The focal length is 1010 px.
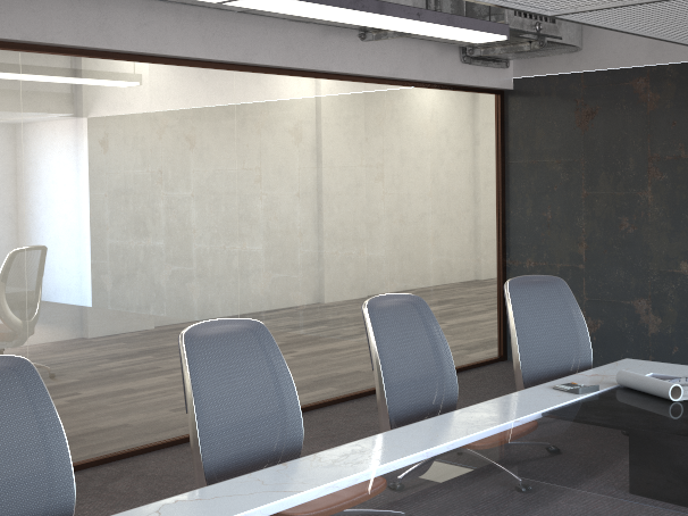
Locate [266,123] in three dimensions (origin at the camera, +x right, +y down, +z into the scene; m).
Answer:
(-0.53, -0.93, 6.91)

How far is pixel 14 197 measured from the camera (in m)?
5.56

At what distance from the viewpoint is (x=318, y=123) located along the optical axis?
7.28 meters

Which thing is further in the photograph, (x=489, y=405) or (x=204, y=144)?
(x=204, y=144)

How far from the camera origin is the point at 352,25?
6.59 m

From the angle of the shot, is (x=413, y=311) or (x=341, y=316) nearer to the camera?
(x=413, y=311)

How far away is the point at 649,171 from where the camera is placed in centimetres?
808

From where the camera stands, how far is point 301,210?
7.19 meters

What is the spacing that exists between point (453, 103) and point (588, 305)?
2.06m

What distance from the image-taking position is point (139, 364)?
20.4 feet

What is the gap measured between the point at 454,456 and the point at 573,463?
39cm

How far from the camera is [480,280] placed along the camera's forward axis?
8854 millimetres

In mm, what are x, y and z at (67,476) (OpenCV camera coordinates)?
(-813, 642, 3015)

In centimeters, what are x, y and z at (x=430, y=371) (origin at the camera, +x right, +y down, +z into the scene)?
(37, 48, 430)

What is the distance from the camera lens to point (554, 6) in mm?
3806

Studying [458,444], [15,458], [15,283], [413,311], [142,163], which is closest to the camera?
[15,458]

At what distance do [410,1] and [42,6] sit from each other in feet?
7.38

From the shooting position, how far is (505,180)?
9.02 meters

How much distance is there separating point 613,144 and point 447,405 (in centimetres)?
457

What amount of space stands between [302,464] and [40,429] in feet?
2.71

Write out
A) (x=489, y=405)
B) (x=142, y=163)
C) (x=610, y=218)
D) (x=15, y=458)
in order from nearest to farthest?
(x=15, y=458) → (x=489, y=405) → (x=142, y=163) → (x=610, y=218)

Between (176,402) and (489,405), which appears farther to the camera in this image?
(176,402)

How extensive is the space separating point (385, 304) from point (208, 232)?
257cm
